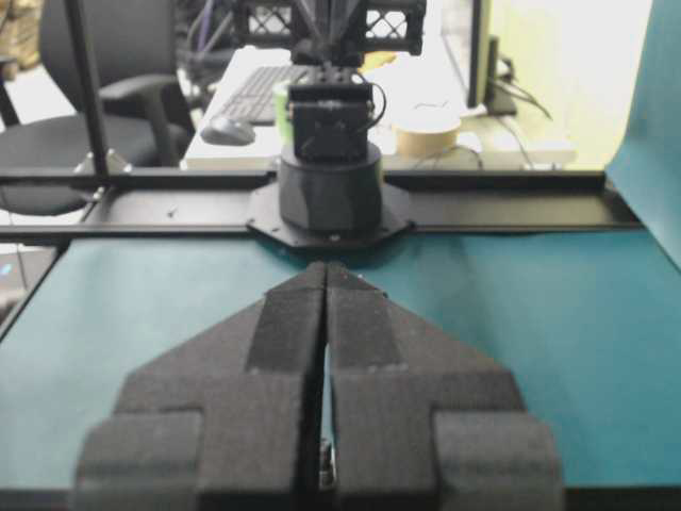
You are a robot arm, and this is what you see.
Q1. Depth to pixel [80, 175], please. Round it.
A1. Depth: 83 centimeters.

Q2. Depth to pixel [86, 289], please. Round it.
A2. Roughly 65 centimeters from the viewpoint.

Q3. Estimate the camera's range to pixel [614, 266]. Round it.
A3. I'd say 67 centimeters.

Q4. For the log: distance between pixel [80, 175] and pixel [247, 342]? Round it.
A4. Estimated: 79 centimeters.

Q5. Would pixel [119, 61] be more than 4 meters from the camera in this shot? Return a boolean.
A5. False

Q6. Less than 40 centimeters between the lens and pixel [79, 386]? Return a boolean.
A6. False

